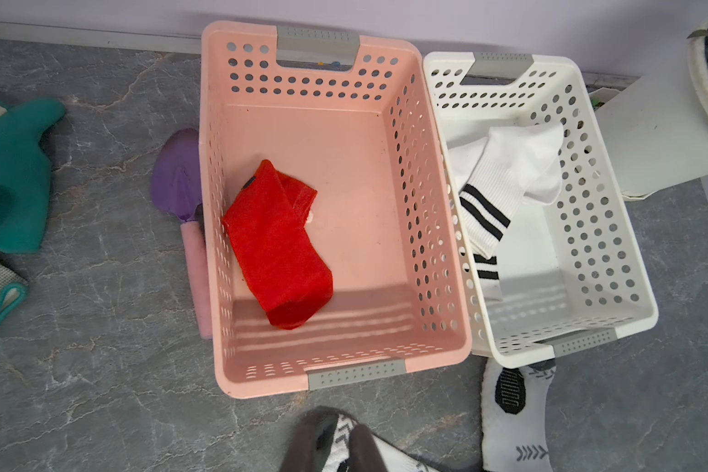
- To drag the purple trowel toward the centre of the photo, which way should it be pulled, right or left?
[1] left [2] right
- [2] right
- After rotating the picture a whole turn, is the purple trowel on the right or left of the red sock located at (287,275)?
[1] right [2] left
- [2] left
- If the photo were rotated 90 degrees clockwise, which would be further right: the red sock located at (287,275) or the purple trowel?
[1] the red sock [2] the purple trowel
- [2] the purple trowel
